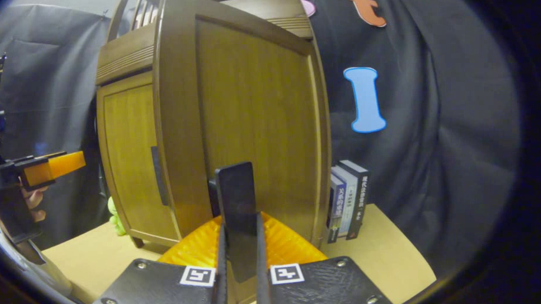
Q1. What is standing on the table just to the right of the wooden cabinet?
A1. A few upright books are standing next to the cabinet.

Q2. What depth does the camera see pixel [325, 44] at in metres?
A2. 0.654

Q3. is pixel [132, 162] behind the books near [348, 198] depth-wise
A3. no

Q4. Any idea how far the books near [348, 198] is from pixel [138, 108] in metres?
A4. 0.596

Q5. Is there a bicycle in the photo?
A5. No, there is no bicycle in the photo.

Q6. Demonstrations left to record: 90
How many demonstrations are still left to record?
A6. 90 demonstrations

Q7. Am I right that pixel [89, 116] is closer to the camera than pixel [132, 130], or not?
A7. no

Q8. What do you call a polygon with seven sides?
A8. A heptagon

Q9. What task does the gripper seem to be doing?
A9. Opening or closing a cabinet door

